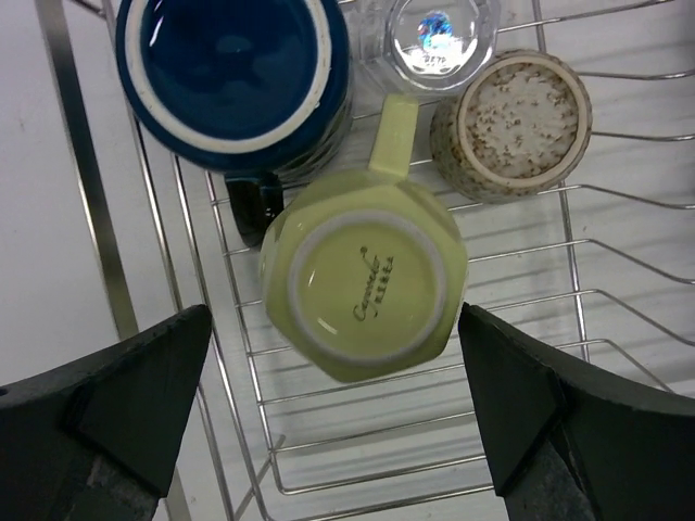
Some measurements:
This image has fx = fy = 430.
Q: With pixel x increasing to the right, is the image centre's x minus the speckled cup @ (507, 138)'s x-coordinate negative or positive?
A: negative
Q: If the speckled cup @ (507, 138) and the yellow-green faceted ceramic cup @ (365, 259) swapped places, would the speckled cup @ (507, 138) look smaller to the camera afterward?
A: no
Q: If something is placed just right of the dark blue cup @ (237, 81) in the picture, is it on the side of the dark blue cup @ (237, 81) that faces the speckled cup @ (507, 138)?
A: yes
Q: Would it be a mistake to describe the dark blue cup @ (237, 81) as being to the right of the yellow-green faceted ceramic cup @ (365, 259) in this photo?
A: yes
